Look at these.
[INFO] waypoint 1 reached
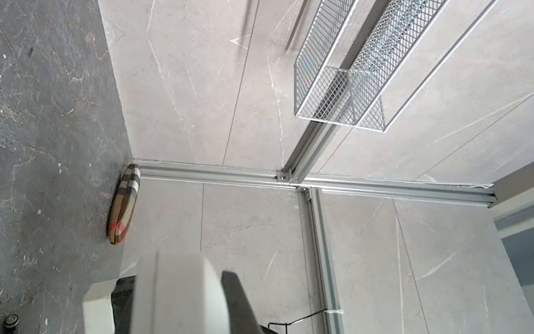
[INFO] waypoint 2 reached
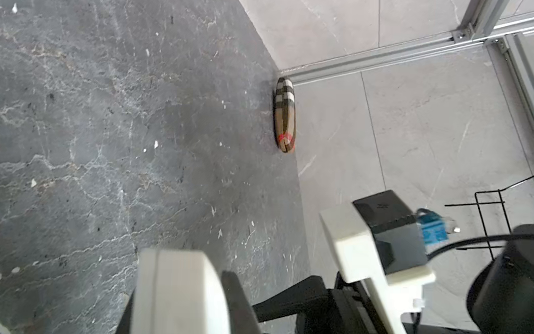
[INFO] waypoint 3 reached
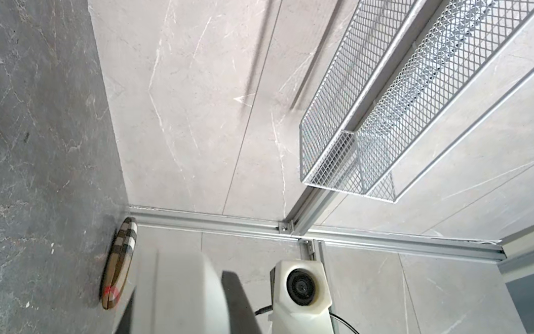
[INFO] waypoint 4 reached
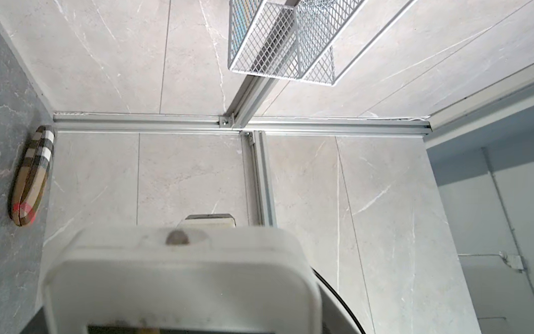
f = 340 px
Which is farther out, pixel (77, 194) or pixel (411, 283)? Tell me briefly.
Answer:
Probably pixel (411, 283).
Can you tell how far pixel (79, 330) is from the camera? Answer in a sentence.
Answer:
That's 6.8cm.
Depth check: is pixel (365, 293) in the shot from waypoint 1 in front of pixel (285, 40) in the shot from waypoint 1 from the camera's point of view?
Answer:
No
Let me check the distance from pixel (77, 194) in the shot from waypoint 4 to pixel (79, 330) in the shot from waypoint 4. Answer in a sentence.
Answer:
My estimate is 73.8cm.
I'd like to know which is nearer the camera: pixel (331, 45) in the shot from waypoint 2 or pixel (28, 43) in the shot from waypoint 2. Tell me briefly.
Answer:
pixel (28, 43) in the shot from waypoint 2
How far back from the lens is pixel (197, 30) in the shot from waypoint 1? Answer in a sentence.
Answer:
Pixel (197, 30) in the shot from waypoint 1 sits about 49.8cm away.
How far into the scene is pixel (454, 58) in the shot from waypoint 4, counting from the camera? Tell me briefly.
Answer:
Around 68.8cm.
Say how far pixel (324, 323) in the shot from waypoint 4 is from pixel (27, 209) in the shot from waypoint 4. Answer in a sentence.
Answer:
The distance is about 49.9cm.
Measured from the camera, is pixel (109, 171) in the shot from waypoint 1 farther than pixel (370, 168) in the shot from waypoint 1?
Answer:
No
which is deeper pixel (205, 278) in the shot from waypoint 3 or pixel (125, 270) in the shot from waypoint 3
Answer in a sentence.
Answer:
Pixel (125, 270) in the shot from waypoint 3 is further.
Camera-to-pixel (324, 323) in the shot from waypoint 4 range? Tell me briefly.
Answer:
Estimated at 8.7cm.
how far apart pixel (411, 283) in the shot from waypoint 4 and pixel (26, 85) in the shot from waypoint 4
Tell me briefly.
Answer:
Close to 89.6cm.
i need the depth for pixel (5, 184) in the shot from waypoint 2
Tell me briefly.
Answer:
Estimated at 12.8cm.
